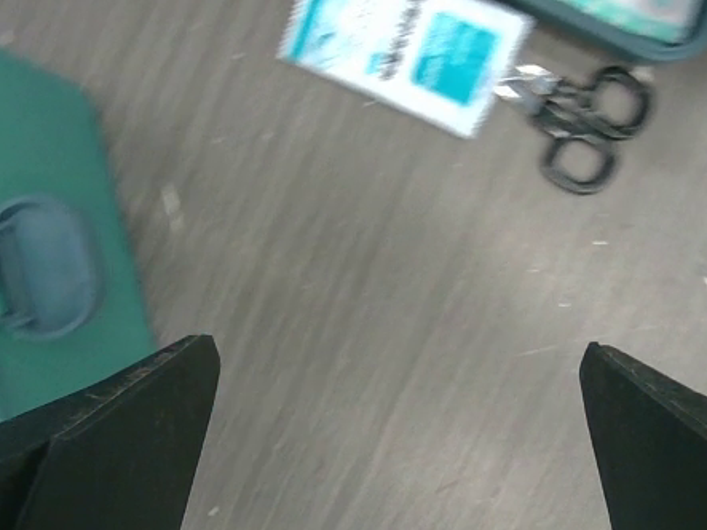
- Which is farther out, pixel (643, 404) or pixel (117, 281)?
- pixel (117, 281)
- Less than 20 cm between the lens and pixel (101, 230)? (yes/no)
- no
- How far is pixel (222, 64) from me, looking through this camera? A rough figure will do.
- ~32 cm
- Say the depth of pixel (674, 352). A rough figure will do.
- ~29 cm
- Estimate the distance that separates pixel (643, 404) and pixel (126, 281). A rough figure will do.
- ~26 cm
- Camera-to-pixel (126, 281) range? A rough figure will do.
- ~31 cm
